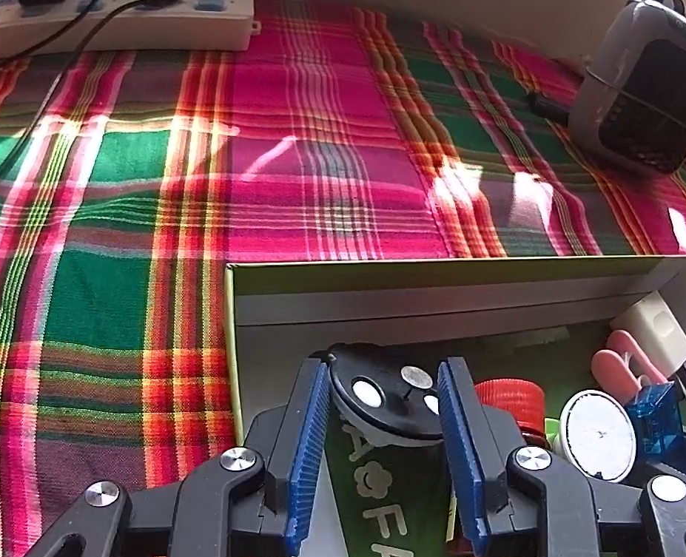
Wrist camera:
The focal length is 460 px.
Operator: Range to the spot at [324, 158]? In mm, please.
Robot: Approximately 220 millimeters.
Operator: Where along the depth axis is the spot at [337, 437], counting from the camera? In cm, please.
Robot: I'd estimate 14.0 centimeters.
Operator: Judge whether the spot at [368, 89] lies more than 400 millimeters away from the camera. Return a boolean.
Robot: False
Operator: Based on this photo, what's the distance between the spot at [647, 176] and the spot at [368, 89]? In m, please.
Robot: Around 0.242 meters, point to point.
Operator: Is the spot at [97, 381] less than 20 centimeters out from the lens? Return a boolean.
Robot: True
